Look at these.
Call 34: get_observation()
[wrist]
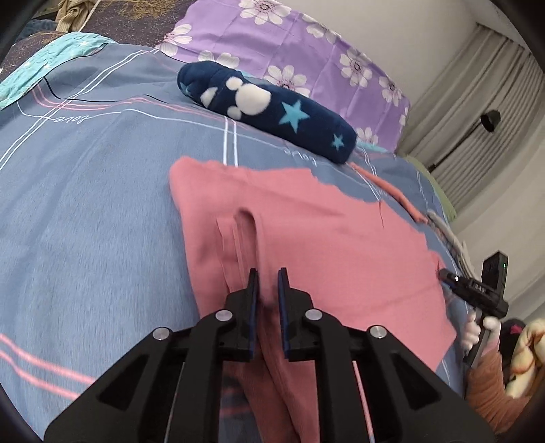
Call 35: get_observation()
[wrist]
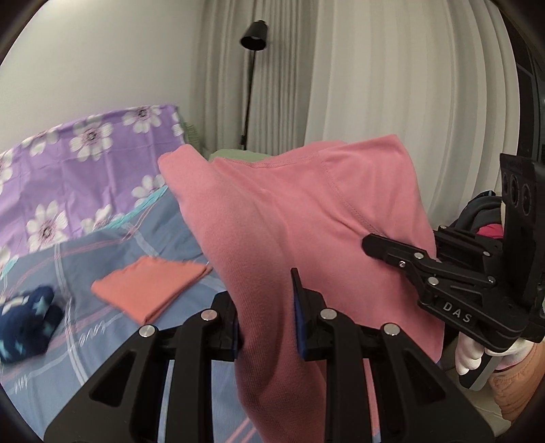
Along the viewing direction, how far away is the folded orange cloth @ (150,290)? approximately 322 mm
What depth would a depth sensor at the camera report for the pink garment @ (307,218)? approximately 175 mm
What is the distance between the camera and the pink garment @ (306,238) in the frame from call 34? approximately 177 mm
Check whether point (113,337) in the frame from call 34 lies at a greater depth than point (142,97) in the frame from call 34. nope
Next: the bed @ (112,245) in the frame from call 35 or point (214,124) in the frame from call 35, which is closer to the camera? the bed @ (112,245) in the frame from call 35
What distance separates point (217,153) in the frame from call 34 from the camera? approximately 215 mm
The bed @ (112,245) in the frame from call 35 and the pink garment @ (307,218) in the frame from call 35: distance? approximately 642 mm
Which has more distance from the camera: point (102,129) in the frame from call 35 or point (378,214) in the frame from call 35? point (102,129) in the frame from call 35
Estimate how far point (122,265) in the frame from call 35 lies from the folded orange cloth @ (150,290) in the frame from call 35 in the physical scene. approximately 263 mm
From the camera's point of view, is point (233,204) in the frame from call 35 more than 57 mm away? yep
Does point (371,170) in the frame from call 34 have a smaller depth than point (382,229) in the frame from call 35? nope
